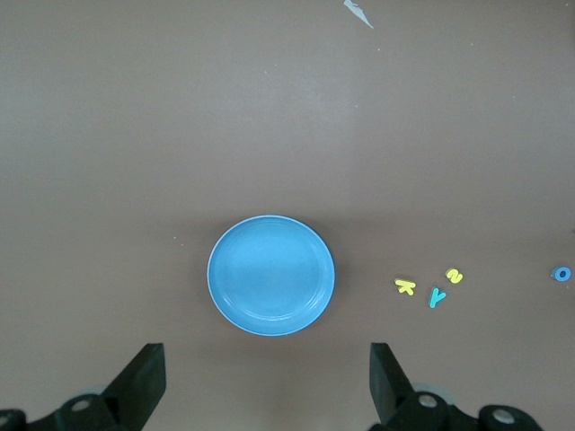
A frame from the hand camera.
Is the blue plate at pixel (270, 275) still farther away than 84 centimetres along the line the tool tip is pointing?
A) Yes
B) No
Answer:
B
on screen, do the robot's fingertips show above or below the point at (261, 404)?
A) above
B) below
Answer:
A
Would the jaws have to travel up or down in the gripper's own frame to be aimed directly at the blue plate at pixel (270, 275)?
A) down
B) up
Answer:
A
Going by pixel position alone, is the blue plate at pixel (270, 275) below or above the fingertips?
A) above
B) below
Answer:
A
